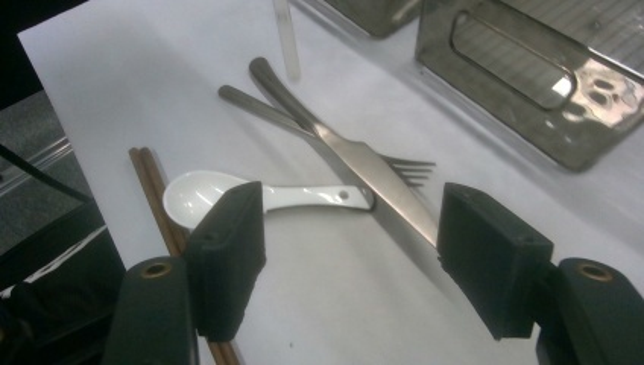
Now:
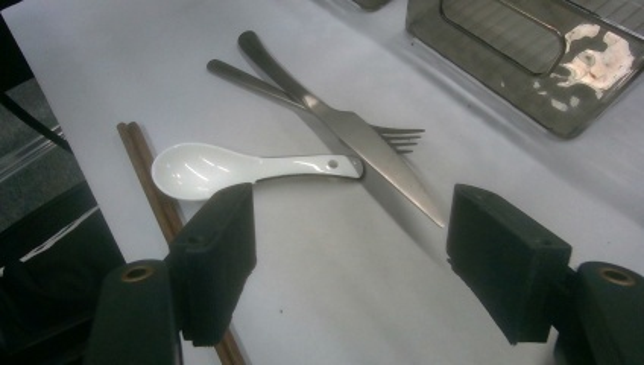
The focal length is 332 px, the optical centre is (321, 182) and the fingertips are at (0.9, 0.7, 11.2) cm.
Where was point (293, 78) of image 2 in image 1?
[304, 106]
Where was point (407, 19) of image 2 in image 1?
[417, 47]
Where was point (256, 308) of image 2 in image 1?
[265, 341]
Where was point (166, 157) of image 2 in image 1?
[178, 185]
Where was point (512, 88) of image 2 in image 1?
[521, 120]
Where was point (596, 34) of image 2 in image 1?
[604, 74]
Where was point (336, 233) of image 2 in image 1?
[346, 265]
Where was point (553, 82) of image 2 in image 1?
[564, 117]
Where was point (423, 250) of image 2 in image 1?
[433, 284]
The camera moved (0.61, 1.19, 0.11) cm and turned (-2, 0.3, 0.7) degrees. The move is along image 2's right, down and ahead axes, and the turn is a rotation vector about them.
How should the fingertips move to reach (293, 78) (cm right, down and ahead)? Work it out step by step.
In image 1: (304, 106)
Lens distortion: small
Corrected for the turn = (304, 106) rotated by (2, -0.3, -0.7) degrees = (301, 94)
Shift in y = 94 − 78 = 16 px
Pixels from centre = 94 − 182 = -88 px
Depth = (focal length × move down − pixels from centre × move ahead) / shift = (332 × 1.19 − (-88) × 0.11) / 16 = (395.08 − (-9.68)) / 16 = 404.76 / 16 = 25.3 cm
Right of the camera = (x − centre x) × depth / focal length = (293 − 321) × 25.3 / 332 = -2.1 cm
Down from the camera = (y − centre y) × depth / focal length = (78 − 182) × 25.3 / 332 = -7.9 cm
From the fingertips = (right, down, depth) − fingertips = (-2.1, -7.9, 25.3) − (0.9, 0.7, 11.2) = (-3.0, -8.6, 14.1) cm
Between the fingers? no
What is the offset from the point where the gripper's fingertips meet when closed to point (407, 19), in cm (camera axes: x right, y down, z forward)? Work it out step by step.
In image 1: (417, 47)
Lens distortion: small, but the parallax is too slight for a reliable depth
Estimated depth ≈ 25.8 cm
Right of the camera ≈ 6.8 cm
Down from the camera ≈ -12.9 cm
From the fingertips = (right, down, depth) − fingertips = (6.8, -12.9, 25.8) − (0.9, 0.7, 11.2) = (5.9, -13.6, 14.6) cm
Between the fingers? no
